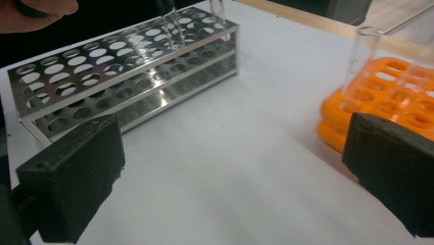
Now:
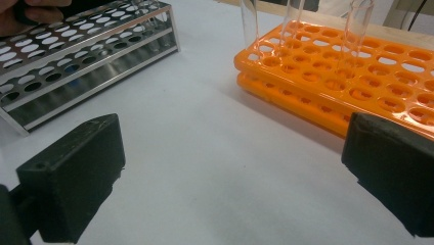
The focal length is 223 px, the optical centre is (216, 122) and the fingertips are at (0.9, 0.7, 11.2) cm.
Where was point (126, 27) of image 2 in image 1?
[186, 50]
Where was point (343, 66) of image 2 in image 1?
out of view
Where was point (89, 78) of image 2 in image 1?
[140, 104]
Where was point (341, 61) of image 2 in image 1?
out of view
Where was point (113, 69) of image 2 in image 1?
[164, 95]
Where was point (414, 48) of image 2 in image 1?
out of view
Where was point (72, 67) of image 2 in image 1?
[123, 92]
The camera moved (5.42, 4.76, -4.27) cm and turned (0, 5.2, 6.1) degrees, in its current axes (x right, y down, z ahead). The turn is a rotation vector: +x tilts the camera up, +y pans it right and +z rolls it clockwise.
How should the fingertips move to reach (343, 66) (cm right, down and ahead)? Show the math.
In image 1: out of view, so can't triangulate
Estimated depth ≈ 20.5 cm
Right of the camera = (x - centre x) · depth / focal length = (343 - 216) · 20.5 / 223 = 11.7 cm
Down from the camera = (y - centre y) · depth / focal length = (66 - 122) · 20.5 / 223 = -5.1 cm
Offset = (right, down, depth) - fingertips = (11.7, -5.1, 20.5) - (0.9, 0.7, 11.2) = (10.8, -5.8, 9.3) cm
Is that point where the fingertips would close? no
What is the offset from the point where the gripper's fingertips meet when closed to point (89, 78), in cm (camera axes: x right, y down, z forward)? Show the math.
In image 1: (140, 104)
Lens distortion: small
With the camera's turn undone = (140, 104) rotated by (0, -5.2, -6.1) degrees = (115, 113)
Shift in y = 113 - 78 = 35 px
Pixels from centre = 113 - 122 = -9 px
Depth = (focal length · move down - pixels from centre · move ahead) / shift = (223 · 4.76 - (-9) · (-4.27)) / 35 = (1061.48 - 38.43) / 35 = 1023.05 / 35 = 29.2 cm
Right of the camera = (x - centre x) · depth / focal length = (89 - 216) · 29.2 / 223 = -16.6 cm
Down from the camera = (y - centre y) · depth / focal length = (78 - 122) · 29.2 / 223 = -5.8 cm
Offset = (right, down, depth) - fingertips = (-16.6, -5.8, 29.2) - (0.9, 0.7, 11.2) = (-17.5, -6.5, 18.0) cm
Is that point where the fingertips would close? no
